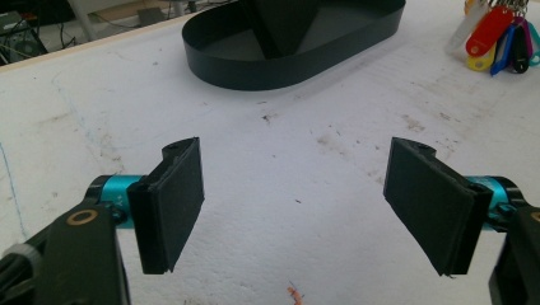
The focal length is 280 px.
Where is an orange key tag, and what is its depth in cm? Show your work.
Position in the image: (496, 22)
Opposite edges: (479, 23), (498, 39)
Span in pixels = sqrt((498 - 479)^2 + (39 - 23)^2) = 25 px
True span ≈ 2.2 cm
Depth = focal length * true span / span in pixels = 280 * 2.2 / 25 = 24.6 cm
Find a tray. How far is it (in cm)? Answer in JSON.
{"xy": [234, 65], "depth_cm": 23.9}
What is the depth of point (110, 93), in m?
0.261
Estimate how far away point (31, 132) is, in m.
0.222
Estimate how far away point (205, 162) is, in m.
0.195
